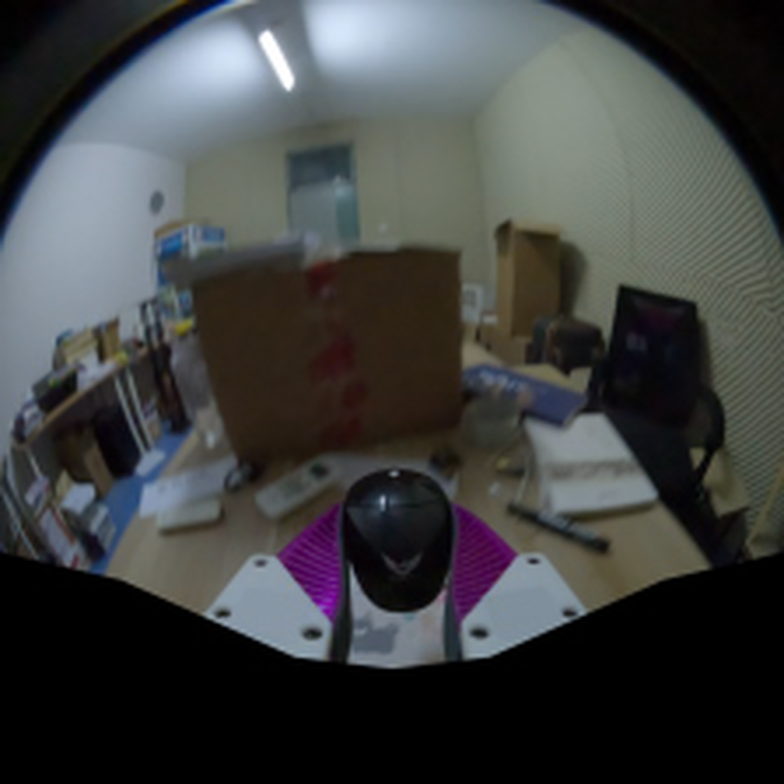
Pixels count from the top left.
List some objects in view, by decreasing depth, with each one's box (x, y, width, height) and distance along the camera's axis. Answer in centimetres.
1. cardboard box: [476, 322, 56, 46], 203.3 cm
2. cardboard box: [497, 220, 63, 116], 176.8 cm
3. clear plastic container: [172, 332, 52, 116], 47.6 cm
4. clear plastic container: [462, 396, 60, 52], 47.4 cm
5. cardboard box: [192, 248, 270, 214], 45.5 cm
6. white remote control: [256, 458, 84, 64], 41.6 cm
7. white paper sheet: [140, 455, 94, 63], 39.5 cm
8. white book: [525, 413, 133, 101], 37.8 cm
9. white remote control: [158, 497, 62, 35], 35.8 cm
10. black pen: [508, 504, 101, 49], 29.2 cm

